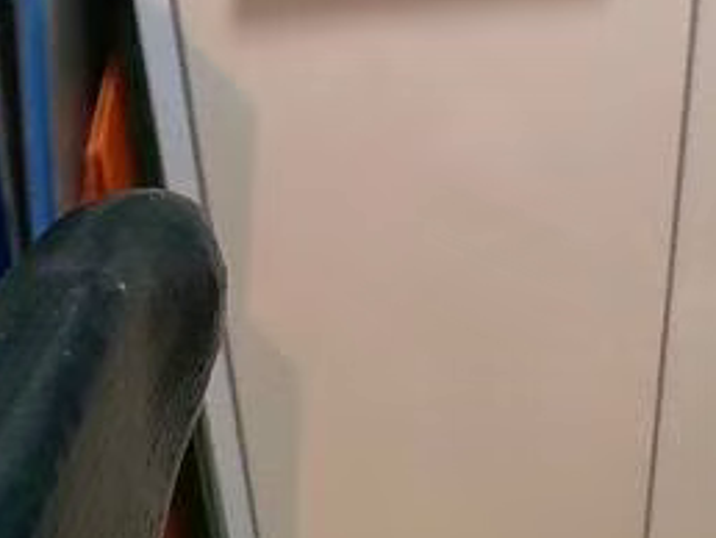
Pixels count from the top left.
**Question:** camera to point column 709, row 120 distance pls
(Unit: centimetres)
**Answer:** 67.0

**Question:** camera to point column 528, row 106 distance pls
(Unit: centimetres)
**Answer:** 64.9

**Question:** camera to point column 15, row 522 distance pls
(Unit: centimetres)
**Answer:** 6.3

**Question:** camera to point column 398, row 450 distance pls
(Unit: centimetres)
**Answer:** 79.6

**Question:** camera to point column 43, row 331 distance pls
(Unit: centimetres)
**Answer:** 7.5

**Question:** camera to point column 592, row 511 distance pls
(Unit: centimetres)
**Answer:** 85.6

